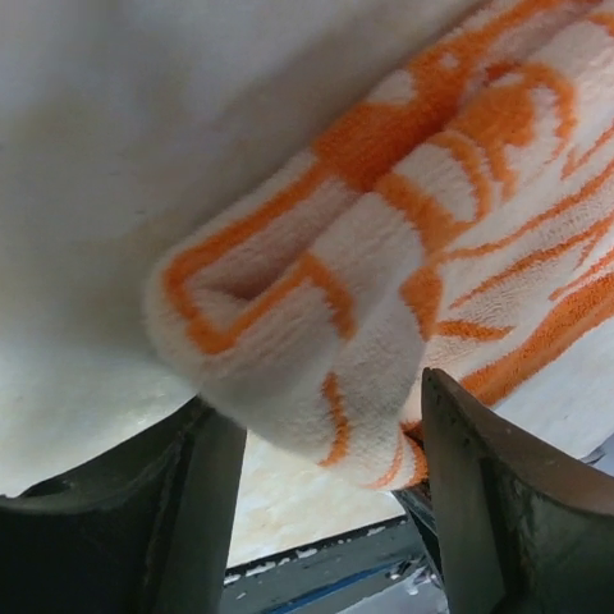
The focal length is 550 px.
In this image, the towel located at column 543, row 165 sits on the gripper's right.
Looking down the gripper's axis, the fingertips are behind the towel by 22mm.
